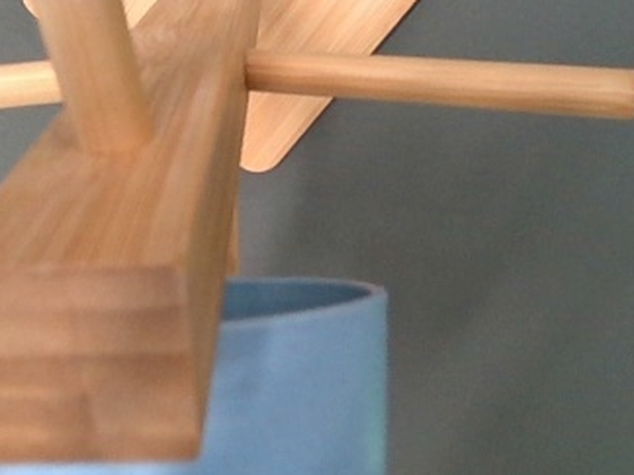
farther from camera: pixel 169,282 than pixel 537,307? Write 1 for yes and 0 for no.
0
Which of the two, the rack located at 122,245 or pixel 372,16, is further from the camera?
Pixel 372,16, by depth.
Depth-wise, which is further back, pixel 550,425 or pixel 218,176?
Pixel 550,425 is farther.
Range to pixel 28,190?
8.8 cm or so.
